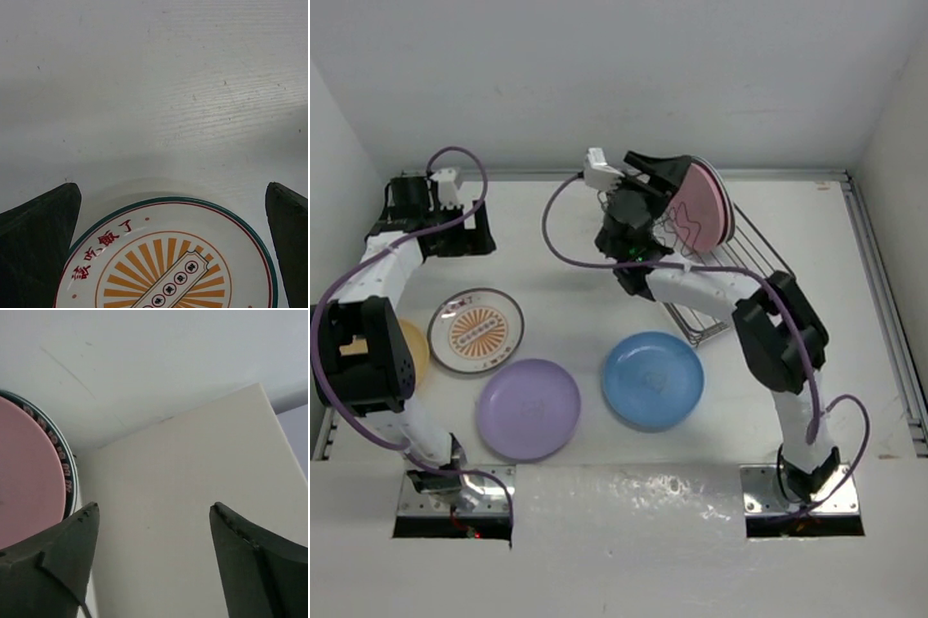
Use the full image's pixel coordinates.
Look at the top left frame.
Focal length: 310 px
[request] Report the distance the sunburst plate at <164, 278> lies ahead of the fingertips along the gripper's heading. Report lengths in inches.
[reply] 0.3 inches
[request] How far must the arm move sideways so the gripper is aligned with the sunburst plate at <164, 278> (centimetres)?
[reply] left by 1.0 centimetres
